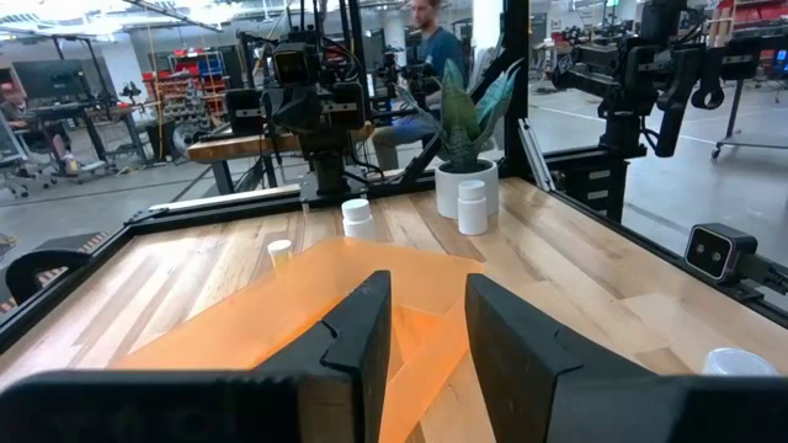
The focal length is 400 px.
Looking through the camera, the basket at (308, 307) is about 43.6 cm away.
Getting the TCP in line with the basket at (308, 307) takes 10.8 cm to the left and 17.8 cm down.
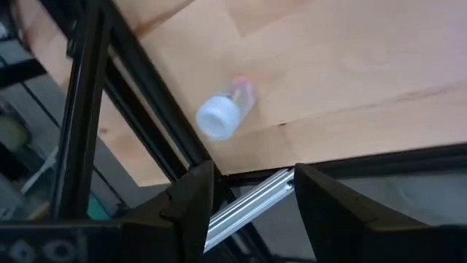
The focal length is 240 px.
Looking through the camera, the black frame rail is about 29.4 cm away.
